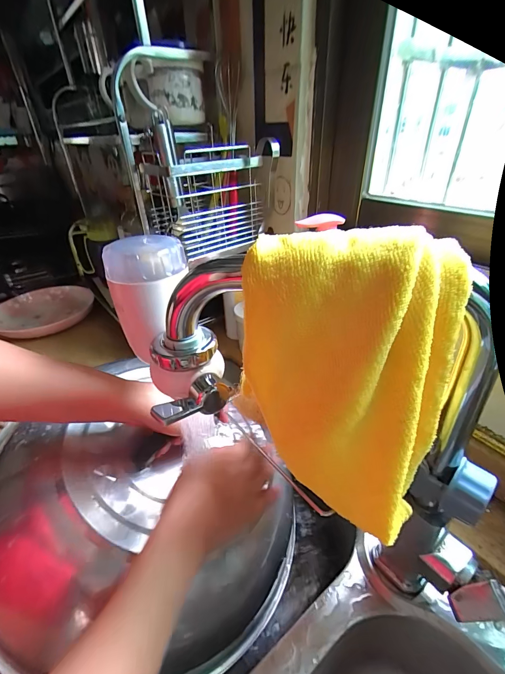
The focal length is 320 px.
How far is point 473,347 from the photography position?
188 mm

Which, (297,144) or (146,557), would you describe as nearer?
(146,557)

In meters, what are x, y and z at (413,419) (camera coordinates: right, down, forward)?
(0.086, 0.044, 0.168)

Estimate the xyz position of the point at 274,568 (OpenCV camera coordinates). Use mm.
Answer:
(25, 264, 360)

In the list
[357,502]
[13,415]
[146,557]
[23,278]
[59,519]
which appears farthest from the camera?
[23,278]

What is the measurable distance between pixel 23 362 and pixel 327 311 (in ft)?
0.796

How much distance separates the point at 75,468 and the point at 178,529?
0.454 ft

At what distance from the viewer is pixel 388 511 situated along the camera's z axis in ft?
0.610

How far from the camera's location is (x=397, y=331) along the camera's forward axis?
0.500ft

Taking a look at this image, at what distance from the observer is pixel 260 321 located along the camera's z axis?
0.590 feet

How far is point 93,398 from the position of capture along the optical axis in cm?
26.5

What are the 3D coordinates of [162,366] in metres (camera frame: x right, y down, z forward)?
(-0.064, 0.021, 0.223)

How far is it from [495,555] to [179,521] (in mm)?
308

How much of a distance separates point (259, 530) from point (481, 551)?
0.222 metres

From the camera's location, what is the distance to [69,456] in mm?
319

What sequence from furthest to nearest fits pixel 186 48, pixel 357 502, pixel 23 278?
pixel 23 278 > pixel 186 48 > pixel 357 502

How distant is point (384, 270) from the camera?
15.4 centimetres

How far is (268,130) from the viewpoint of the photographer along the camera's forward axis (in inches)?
17.28

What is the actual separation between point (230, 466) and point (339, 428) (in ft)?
0.558

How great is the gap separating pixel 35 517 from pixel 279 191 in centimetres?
49.0

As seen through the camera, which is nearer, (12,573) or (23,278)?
(12,573)

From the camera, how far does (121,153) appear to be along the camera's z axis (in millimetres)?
912

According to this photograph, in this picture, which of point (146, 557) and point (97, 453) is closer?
point (146, 557)
